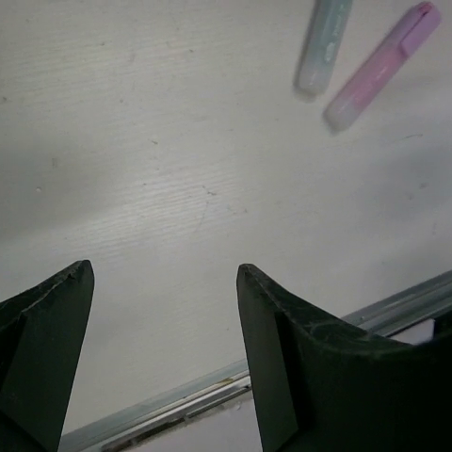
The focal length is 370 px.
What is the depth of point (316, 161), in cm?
29.9
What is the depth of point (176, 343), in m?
0.299
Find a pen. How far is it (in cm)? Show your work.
Pixel: (421, 21)
Opposite edges: (371, 56), (392, 74)
Size in the image = sqrt((392 - 371)**2 + (74 - 56)**2) = 28 px
Actual size ~ 2.2 cm
Distance = focal length * actual size / size in the image = 370 * 2.2 / 28 = 29.1 cm
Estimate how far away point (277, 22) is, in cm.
25.8
